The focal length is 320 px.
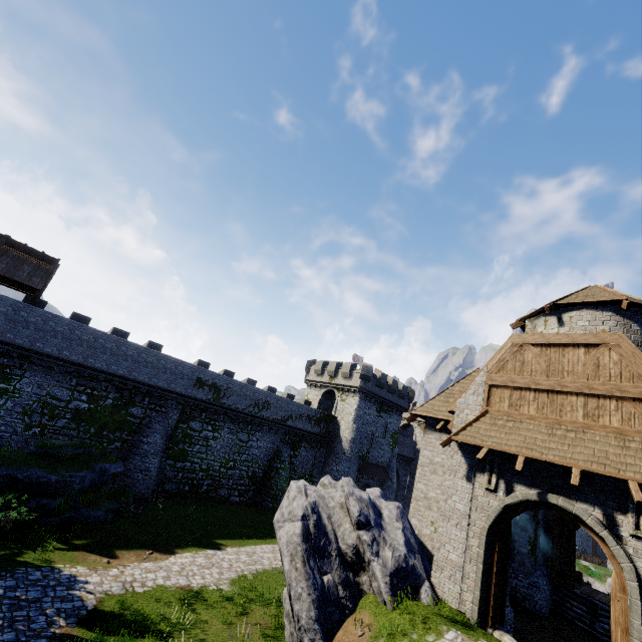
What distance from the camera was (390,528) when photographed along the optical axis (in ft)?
37.4

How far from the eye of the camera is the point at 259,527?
972 inches

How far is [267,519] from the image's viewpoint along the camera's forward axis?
88.1ft

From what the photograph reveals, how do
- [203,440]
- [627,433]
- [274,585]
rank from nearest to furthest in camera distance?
[627,433] → [274,585] → [203,440]

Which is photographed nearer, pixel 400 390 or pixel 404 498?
pixel 400 390

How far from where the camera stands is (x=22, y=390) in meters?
20.5

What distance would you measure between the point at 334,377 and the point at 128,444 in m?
23.9

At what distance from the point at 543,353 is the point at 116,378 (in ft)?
85.8

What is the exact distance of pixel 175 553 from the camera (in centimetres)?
1705

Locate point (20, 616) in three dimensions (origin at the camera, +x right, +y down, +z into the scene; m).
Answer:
(-9.42, 9.26, 10.06)

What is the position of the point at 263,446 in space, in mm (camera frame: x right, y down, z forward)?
(-5817, 12697, 32375)

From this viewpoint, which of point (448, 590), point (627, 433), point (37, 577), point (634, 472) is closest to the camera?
point (634, 472)

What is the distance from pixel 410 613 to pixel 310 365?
3691 cm

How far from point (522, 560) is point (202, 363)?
93.0 feet

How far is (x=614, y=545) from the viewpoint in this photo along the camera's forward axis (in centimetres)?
802

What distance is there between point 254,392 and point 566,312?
25.5 m

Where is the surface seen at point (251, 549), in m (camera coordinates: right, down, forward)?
(-4.38, 14.34, 20.17)

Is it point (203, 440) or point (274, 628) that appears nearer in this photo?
point (274, 628)

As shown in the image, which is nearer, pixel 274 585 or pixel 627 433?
pixel 627 433

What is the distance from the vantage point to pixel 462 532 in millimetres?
10469

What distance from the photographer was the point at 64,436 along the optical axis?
2178 centimetres

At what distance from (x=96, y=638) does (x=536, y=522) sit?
18326mm

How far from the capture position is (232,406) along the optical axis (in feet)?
97.5
